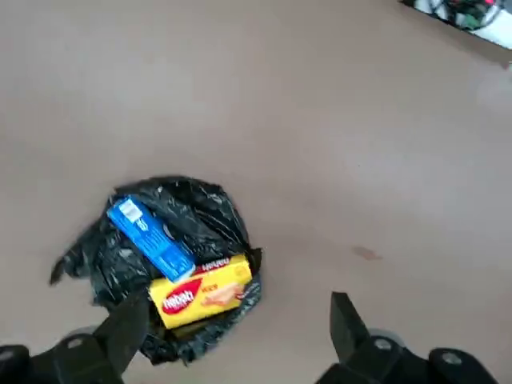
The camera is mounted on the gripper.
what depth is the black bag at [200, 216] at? 23.1 in
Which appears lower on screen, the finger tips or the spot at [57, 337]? The spot at [57, 337]
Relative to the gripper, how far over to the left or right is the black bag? Left by 4.2 in
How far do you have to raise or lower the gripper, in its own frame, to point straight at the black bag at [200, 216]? Down by 1.6 in
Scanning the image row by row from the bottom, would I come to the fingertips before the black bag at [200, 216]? Yes
